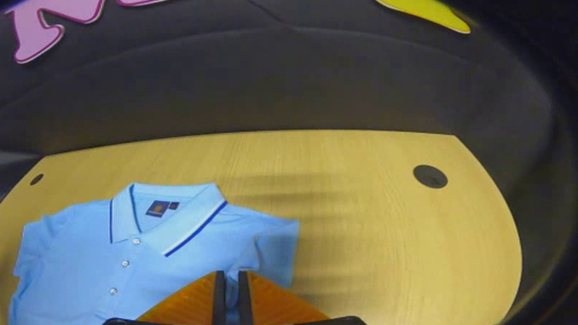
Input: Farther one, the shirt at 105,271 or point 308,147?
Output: point 308,147
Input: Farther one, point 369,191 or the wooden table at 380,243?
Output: point 369,191
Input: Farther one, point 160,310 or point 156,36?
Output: point 156,36
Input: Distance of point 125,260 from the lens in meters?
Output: 0.209
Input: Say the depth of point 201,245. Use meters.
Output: 0.237
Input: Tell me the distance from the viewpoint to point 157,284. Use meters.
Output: 0.190
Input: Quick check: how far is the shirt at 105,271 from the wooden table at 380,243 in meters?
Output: 0.355
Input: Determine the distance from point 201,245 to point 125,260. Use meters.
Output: 0.108
